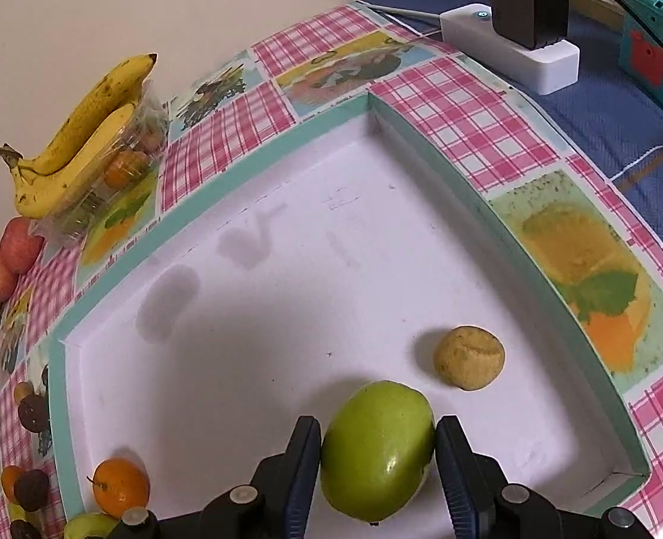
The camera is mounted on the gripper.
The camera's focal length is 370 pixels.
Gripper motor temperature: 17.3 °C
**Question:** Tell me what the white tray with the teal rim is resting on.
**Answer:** The tray is resting on a tablecloth with pink checks and fruit pictures.

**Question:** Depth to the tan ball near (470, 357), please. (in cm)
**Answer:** 11.8

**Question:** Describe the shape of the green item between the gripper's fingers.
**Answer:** It is a rounded oval, a bit like an egg.

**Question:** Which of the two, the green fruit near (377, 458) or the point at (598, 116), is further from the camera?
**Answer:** point at (598, 116)

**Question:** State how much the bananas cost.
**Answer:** Can't tell from the photo.

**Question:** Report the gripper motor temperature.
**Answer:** The gripper motor temperature is 17.3 °C.

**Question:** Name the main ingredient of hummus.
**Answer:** Chickpeas.

